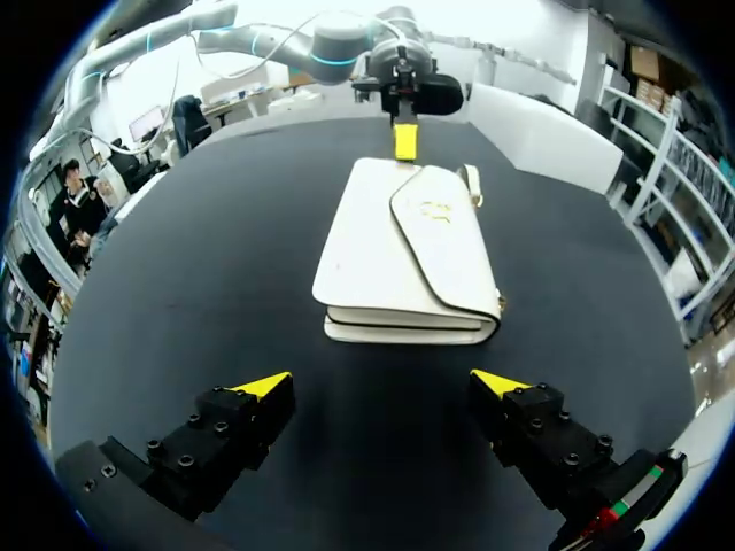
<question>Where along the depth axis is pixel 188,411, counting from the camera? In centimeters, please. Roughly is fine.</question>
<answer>15 centimeters.</answer>
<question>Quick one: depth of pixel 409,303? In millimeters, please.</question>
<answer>152 millimeters.</answer>
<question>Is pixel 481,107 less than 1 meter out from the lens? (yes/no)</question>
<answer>Yes.</answer>
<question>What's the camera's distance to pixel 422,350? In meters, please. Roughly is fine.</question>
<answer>0.19 meters.</answer>
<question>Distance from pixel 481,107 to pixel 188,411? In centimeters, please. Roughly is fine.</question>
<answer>85 centimeters.</answer>
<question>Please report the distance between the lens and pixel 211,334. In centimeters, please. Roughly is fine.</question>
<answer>19 centimeters.</answer>
